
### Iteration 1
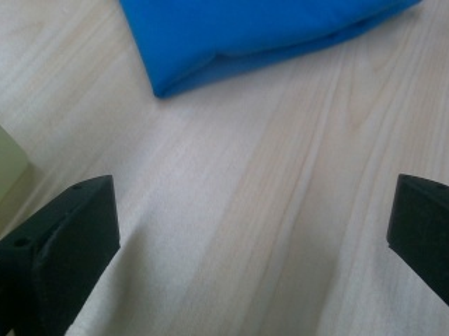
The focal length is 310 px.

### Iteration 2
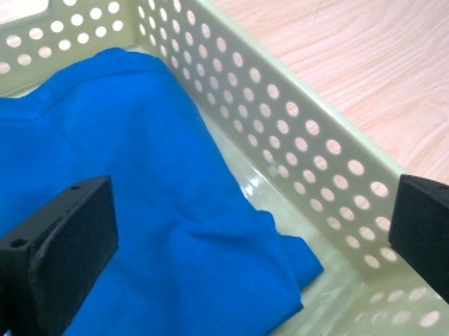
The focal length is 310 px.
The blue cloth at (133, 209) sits 0.172 m from the camera.
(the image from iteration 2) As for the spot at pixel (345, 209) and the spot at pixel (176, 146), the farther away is the spot at pixel (176, 146).
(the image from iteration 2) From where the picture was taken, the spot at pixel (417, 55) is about 0.320 m away.
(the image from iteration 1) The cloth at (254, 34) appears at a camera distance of 0.133 m.
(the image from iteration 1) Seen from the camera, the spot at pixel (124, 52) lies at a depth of 0.152 m.
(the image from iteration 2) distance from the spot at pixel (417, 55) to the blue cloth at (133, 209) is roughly 0.327 m
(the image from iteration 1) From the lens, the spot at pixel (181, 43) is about 0.130 m away.
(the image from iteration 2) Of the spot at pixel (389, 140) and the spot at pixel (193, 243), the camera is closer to the spot at pixel (193, 243).
